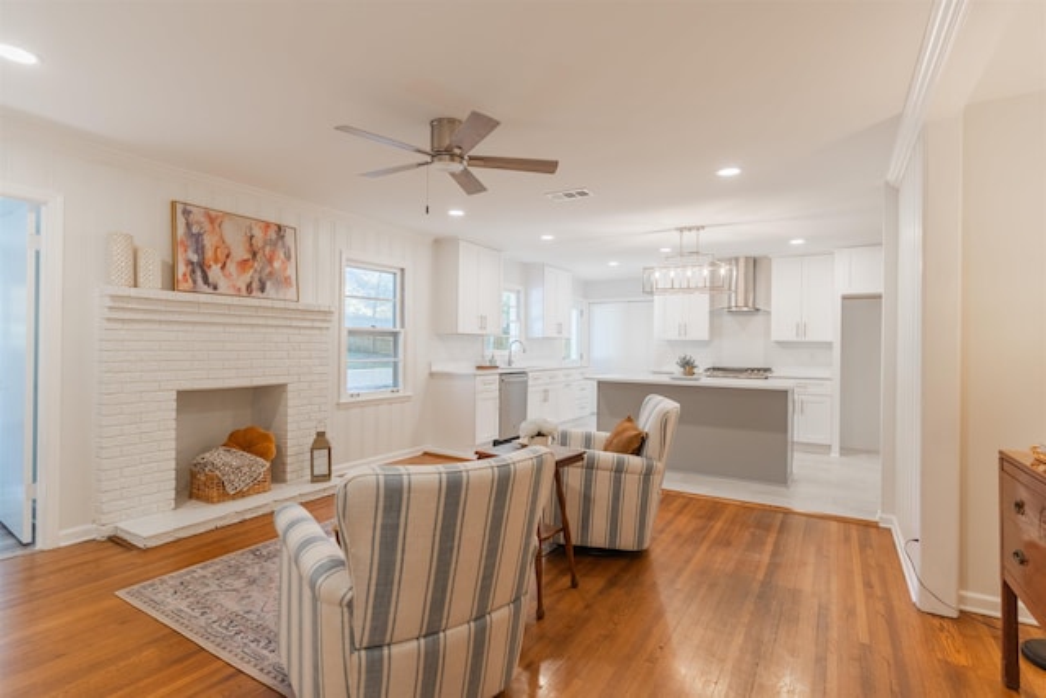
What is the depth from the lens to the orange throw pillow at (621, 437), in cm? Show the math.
Edge pixels: (606, 438), (646, 438)
Physical size across the line of sight ≈ 24.8 cm
Size in pixels = 646 − 606 = 40 px
Focal length ≈ 530 px
Depth = focal length × physical size / size in pixels = 530 × 24.8 / 40 = 328.6 cm
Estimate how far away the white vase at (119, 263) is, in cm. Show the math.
Edge pixels: (120, 232), (120, 287)
Physical size across the line of sight ≈ 36.1 cm
Size in pixels = 287 − 232 = 55 px
Depth = focal length × physical size / size in pixels = 530 × 36.1 / 55 = 347.9 cm
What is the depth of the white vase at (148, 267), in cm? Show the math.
Edge pixels: (148, 247), (148, 289)
Physical size across the line of sight ≈ 28.5 cm
Size in pixels = 289 − 247 = 42 px
Depth = focal length × physical size / size in pixels = 530 × 28.5 / 42 = 359.6 cm
